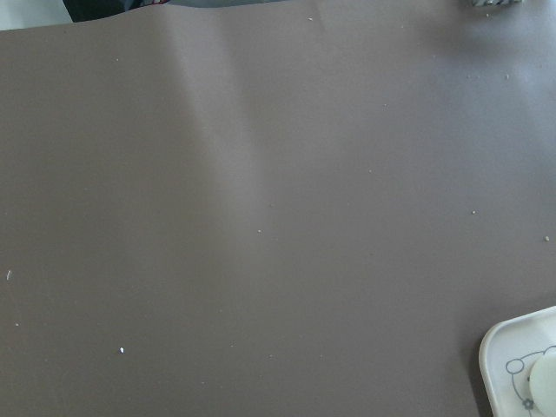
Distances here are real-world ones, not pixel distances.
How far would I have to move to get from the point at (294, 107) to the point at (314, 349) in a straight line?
0.211 m
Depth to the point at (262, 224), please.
0.341 m
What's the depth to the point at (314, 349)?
0.328 m
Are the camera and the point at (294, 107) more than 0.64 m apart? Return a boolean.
false
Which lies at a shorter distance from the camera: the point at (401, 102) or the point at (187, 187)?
the point at (187, 187)
